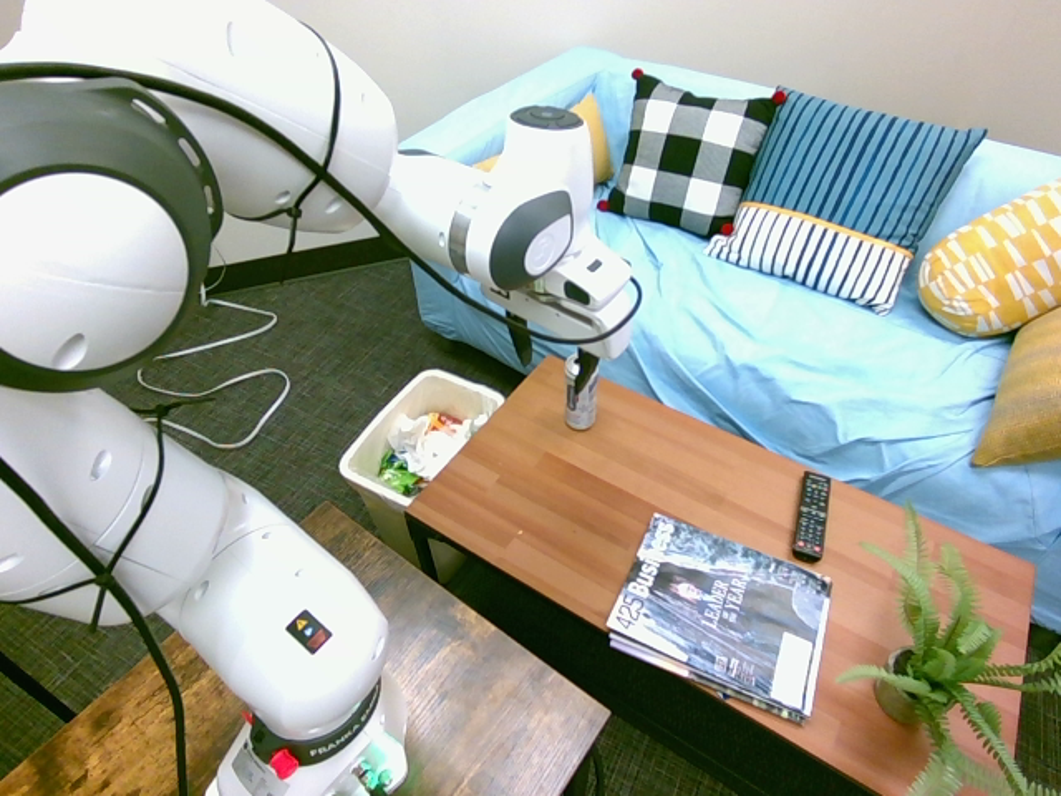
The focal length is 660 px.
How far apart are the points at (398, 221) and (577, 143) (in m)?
0.178
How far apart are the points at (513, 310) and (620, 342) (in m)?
0.159
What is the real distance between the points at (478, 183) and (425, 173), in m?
0.053
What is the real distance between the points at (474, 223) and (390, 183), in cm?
18.9
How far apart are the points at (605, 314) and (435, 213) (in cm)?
20.9
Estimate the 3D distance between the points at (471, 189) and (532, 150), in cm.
6.4
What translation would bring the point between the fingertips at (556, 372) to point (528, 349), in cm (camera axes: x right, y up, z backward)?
-3.7, 3.0, 0.6
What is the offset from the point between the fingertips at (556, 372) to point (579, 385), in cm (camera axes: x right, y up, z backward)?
2.8, -1.8, 3.6
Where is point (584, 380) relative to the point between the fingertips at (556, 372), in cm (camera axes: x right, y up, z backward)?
3.3, -1.2, 4.6
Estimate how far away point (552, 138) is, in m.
0.579
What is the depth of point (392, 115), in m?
0.372
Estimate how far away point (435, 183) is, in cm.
59.6
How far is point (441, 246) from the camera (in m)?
0.597
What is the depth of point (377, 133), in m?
0.361
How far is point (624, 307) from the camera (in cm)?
70.7
